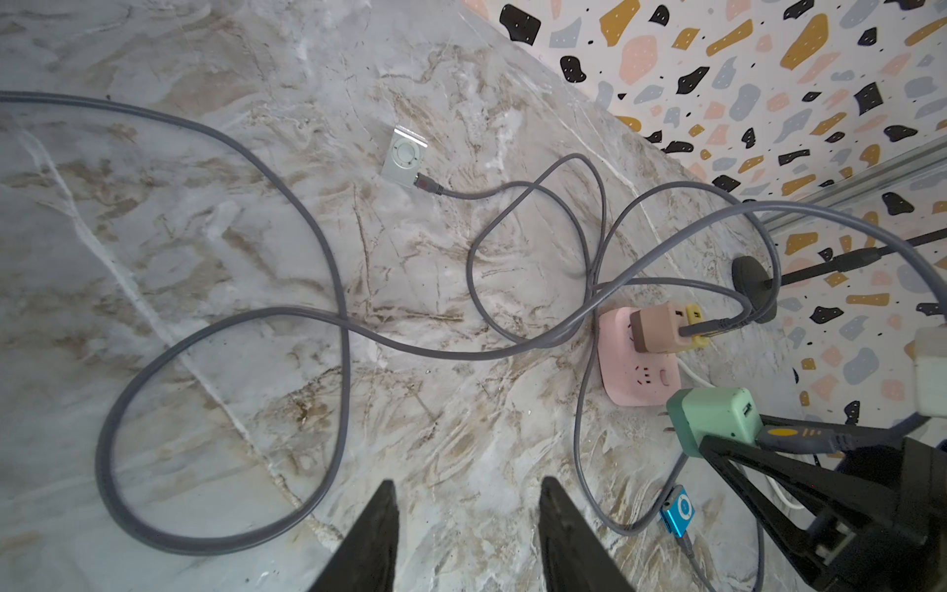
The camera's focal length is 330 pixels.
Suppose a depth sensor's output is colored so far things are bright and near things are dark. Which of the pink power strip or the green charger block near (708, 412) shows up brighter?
The pink power strip

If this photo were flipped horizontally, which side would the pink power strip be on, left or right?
Left

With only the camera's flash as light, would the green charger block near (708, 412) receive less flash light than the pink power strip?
No

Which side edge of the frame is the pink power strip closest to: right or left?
Right

